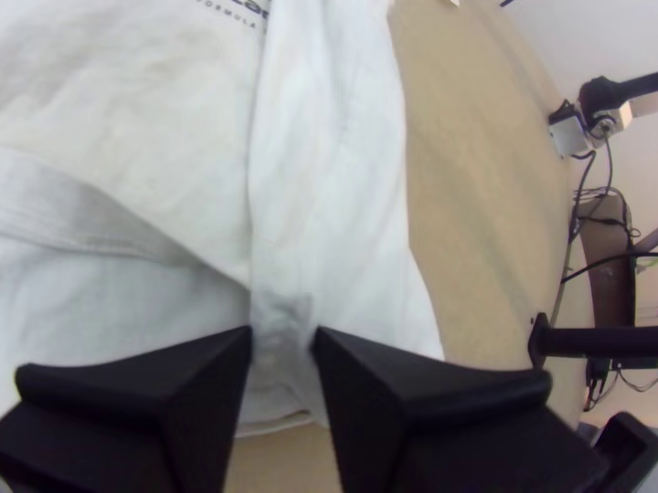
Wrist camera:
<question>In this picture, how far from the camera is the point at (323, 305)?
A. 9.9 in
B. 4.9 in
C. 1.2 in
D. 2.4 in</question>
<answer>B. 4.9 in</answer>
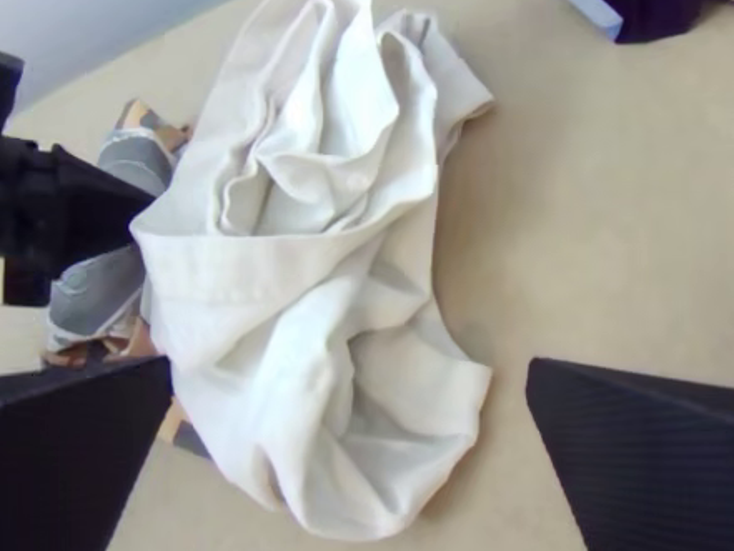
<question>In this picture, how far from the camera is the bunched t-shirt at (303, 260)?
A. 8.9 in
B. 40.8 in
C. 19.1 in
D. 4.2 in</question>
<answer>A. 8.9 in</answer>
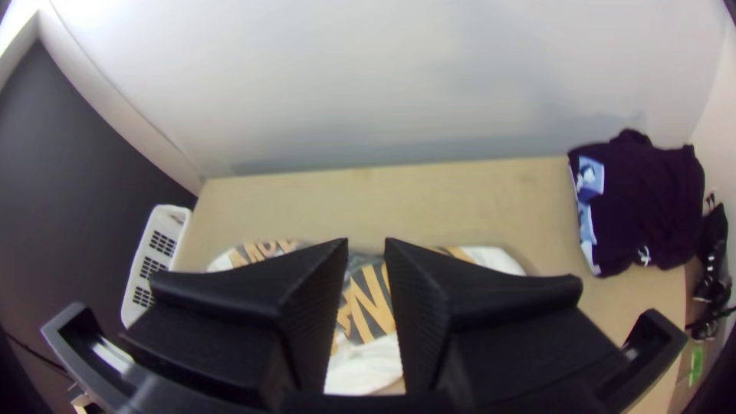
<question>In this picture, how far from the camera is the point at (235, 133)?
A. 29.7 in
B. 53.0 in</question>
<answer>A. 29.7 in</answer>
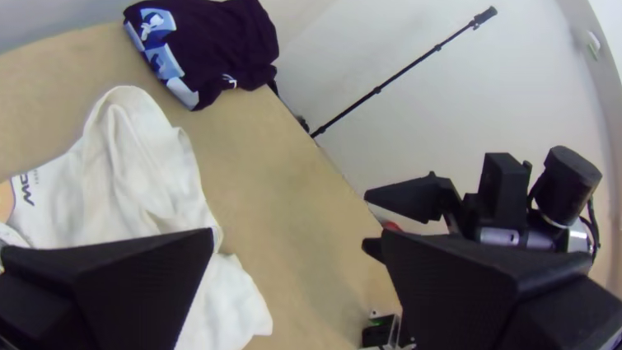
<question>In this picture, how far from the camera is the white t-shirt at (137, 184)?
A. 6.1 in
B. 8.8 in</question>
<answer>B. 8.8 in</answer>
